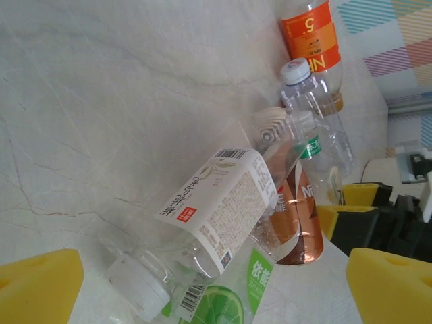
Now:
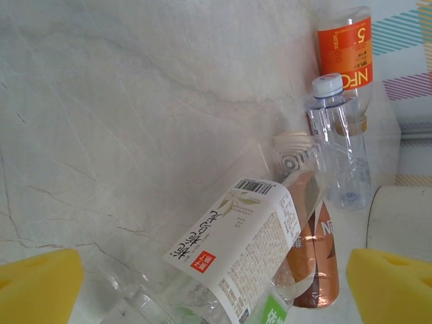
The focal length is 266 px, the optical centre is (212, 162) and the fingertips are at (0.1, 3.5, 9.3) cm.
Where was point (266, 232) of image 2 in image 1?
[241, 188]
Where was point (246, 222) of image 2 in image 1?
[222, 181]
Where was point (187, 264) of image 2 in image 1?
[173, 218]
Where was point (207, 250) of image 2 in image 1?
[190, 206]
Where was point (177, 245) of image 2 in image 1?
[165, 206]
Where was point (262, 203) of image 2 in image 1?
[237, 165]
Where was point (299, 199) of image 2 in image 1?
[279, 168]
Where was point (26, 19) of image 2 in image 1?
[18, 23]
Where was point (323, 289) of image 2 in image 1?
[308, 246]
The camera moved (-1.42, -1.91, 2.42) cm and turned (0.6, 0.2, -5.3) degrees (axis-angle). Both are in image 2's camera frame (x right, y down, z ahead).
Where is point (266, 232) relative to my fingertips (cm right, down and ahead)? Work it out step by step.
Same point in image 1: (241, 188)
Lens distortion: small
With the camera's turn undone = (241, 188) rotated by (-0.6, -0.2, 5.3) degrees = (237, 193)
Shift in y = 193 − 232 = -39 px
Pixels from centre = 193 − 162 = 31 px
Depth = (focal length × move down − pixels from centre × move ahead) / shift = (266 × (-1.91) − 31 × 2.42) / (-39) = (-508.06 − 75.02) / (-39) = -583.08 / (-39) = 15.0 cm
Right of the camera = (x − centre x) × depth / focal length = (266 − 212) × 15.0 / 266 = 3.0 cm
Down from the camera = (y − centre y) × depth / focal length = (232 − 162) × 15.0 / 266 = 3.9 cm
From the fingertips = (right, down, depth) − fingertips = (3.0, 3.9, 15.0) − (0.1, 3.5, 9.3) = (2.9, 0.4, 5.7) cm
If I closed now, would that point be between the fingertips? no
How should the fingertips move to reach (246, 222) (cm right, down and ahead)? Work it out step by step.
Same point in image 1: (222, 181)
Lens distortion: small
With the camera's turn undone = (222, 181) rotated by (-0.6, -0.2, 5.3) degrees = (219, 185)
Shift in y = 185 − 222 = -37 px
Pixels from centre = 185 − 162 = 23 px
Depth = (focal length × move down − pixels from centre × move ahead) / shift = (266 × (-1.91) − 23 × 2.42) / (-37) = (-508.06 − 55.66) / (-37) = -563.72 / (-37) = 15.2 cm
Right of the camera = (x − centre x) × depth / focal length = (246 − 212) × 15.2 / 266 = 1.9 cm
Down from the camera = (y − centre y) × depth / focal length = (222 − 162) × 15.2 / 266 = 3.4 cm
From the fingertips = (right, down, depth) − fingertips = (1.9, 3.4, 15.2) − (0.1, 3.5, 9.3) = (1.8, -0.1, 5.9) cm
If I closed now, would that point be between the fingertips? no
